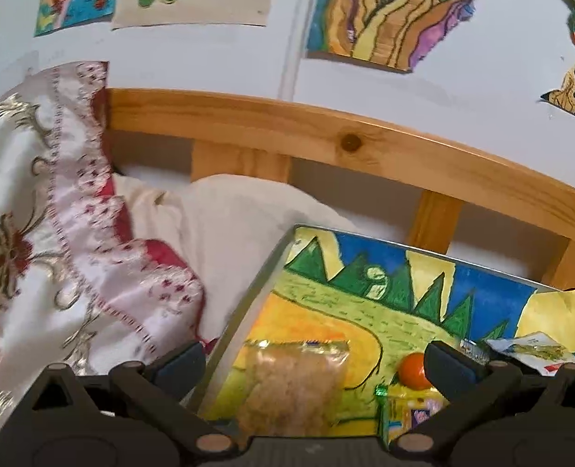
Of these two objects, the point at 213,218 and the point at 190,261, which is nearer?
the point at 190,261

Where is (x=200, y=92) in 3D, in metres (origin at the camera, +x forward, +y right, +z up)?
(0.363, -0.102, 0.163)

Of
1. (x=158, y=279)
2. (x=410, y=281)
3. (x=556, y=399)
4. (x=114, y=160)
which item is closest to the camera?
(x=556, y=399)

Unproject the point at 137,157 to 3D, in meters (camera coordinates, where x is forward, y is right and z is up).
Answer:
(0.417, -0.200, 0.102)

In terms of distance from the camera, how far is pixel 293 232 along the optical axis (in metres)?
0.357

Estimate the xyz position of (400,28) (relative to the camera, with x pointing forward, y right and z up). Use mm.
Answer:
(327, 123, 238)

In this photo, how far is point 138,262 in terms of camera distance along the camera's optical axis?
0.264 meters

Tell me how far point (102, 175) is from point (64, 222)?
7.7 centimetres

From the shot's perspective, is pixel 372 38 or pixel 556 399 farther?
pixel 372 38

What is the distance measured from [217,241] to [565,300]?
0.372m

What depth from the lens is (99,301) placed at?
0.799 feet

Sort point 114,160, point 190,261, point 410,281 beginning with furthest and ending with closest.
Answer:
point 114,160
point 410,281
point 190,261

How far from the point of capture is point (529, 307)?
0.291 metres

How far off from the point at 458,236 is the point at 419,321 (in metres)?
0.113

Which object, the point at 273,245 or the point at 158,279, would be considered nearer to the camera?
the point at 158,279

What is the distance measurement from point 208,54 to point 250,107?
13.2 cm

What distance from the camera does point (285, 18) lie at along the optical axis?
35.6cm

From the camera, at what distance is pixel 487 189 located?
304 mm

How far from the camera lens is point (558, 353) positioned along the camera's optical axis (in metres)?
0.233

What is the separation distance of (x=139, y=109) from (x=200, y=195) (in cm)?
16.0

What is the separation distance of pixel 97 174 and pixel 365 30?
0.338 m

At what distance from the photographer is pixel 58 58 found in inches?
18.05

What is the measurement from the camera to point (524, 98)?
31.2 centimetres
